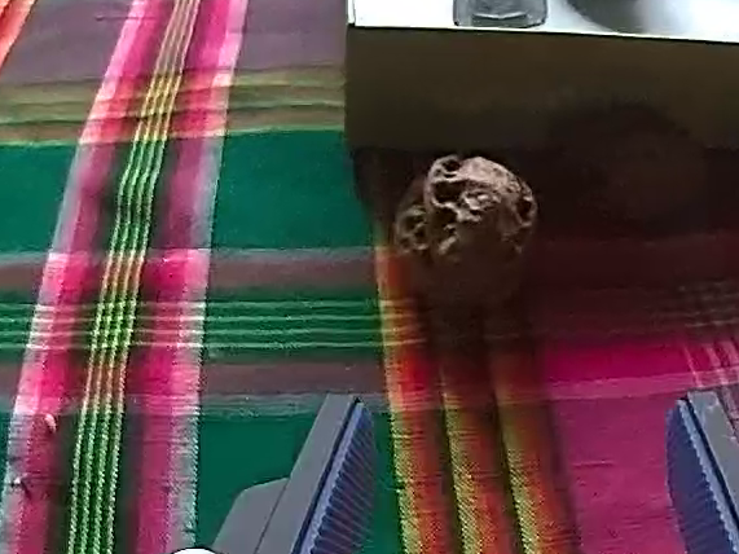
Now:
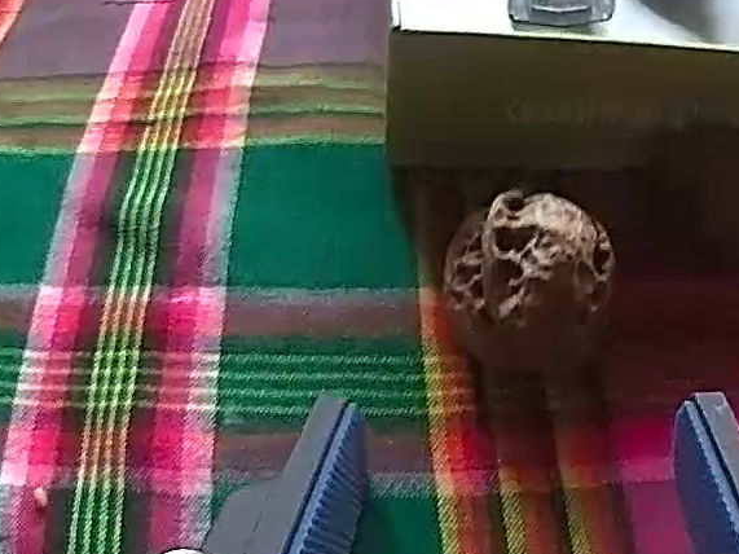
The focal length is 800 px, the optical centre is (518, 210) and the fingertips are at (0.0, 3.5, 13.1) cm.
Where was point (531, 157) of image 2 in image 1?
[472, 138]
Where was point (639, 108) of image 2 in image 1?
[568, 93]
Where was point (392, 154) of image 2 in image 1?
[351, 138]
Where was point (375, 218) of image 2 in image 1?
[338, 191]
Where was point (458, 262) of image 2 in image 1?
[405, 215]
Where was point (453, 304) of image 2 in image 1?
[401, 251]
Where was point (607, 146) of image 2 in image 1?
[540, 127]
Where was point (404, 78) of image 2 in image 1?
[360, 71]
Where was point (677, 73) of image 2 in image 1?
[601, 60]
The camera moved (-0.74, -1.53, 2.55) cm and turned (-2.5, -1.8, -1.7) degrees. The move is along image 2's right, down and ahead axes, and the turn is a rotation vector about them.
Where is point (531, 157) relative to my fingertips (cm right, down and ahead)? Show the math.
Match in image 1: (472, 138)
Lens distortion: small
Without the rotation = (472, 138) rotated by (2.5, 1.8, 1.7) degrees = (500, 102)
Disparity in y = 102 - 157 = -55 px
Pixels from centre = 102 - 210 = -108 px
Depth = (focal length · move down - pixels from centre · move ahead) / disparity = (800 · (-1.53) - (-108) · 2.55) / (-55) = (-1224 - (-275.4)) / (-55) = -948.6 / (-55) = 17.2 cm
Right of the camera = (x - centre x) · depth / focal length = (531 - 518) · 17.2 / 800 = 0.3 cm
Down from the camera = (y - centre y) · depth / focal length = (157 - 210) · 17.2 / 800 = -1.1 cm
From the fingertips = (right, down, depth) - fingertips = (0.3, -1.1, 17.2) - (0.0, 3.5, 13.1) = (0.3, -4.6, 4.1) cm
Between the fingers? no
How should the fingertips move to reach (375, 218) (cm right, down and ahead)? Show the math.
Match in image 1: (338, 191)
Lens distortion: small
Without the rotation = (338, 191) rotated by (2.5, 1.8, 1.7) degrees = (365, 151)
Disparity in y = 151 - 218 = -67 px
Pixels from centre = 151 - 210 = -59 px
Depth = (focal length · move down - pixels from centre · move ahead) / disparity = (800 · (-1.53) - (-59) · 2.55) / (-67) = (-1224 - (-150.45)) / (-67) = -1073.55 / (-67) = 16.0 cm
Right of the camera = (x - centre x) · depth / focal length = (375 - 518) · 16.0 / 800 = -2.9 cm
Down from the camera = (y - centre y) · depth / focal length = (218 - 210) · 16.0 / 800 = 0.2 cm
From the fingertips = (right, down, depth) - fingertips = (-2.9, 0.2, 16.0) - (0.0, 3.5, 13.1) = (-2.9, -3.3, 2.9) cm
Between the fingers? no
